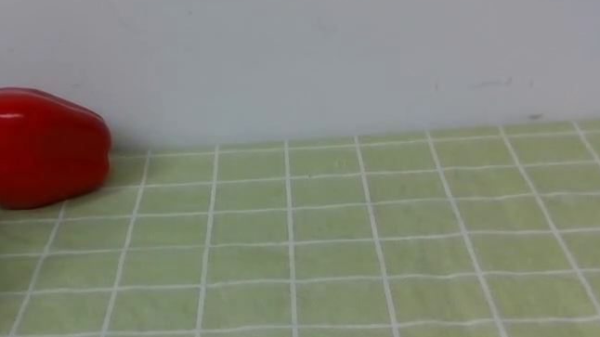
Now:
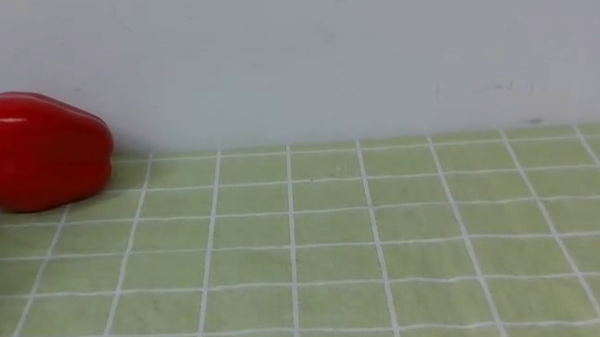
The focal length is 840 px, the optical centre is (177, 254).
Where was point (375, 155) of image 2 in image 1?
[374, 151]
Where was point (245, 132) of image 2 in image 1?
[244, 128]
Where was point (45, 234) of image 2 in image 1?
[43, 230]
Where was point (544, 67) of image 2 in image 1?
[544, 63]
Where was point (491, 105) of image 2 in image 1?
[490, 101]
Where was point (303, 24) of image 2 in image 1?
[301, 20]
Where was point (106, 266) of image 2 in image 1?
[104, 263]
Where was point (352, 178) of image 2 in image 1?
[350, 174]
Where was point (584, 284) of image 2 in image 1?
[583, 281]
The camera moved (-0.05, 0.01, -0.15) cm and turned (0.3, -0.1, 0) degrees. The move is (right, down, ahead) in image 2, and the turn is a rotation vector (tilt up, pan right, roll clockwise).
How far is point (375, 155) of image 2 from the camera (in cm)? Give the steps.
Same point in image 1: (374, 151)
Lens distortion: small
Corrected for the turn = (374, 151) rotated by (-0.3, 0.1, 0) degrees = (375, 155)
Parallax in x = 375 - 375 = 0 px, too small to triangulate
Estimated depth: about 51.9 cm
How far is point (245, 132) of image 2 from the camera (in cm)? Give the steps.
Same point in image 1: (244, 128)
Lens distortion: small
Corrected for the turn = (244, 128) rotated by (-0.3, 0.1, 0) degrees = (245, 132)
Parallax in x = 245 - 245 = 0 px, too small to triangulate
Estimated depth: about 56.7 cm
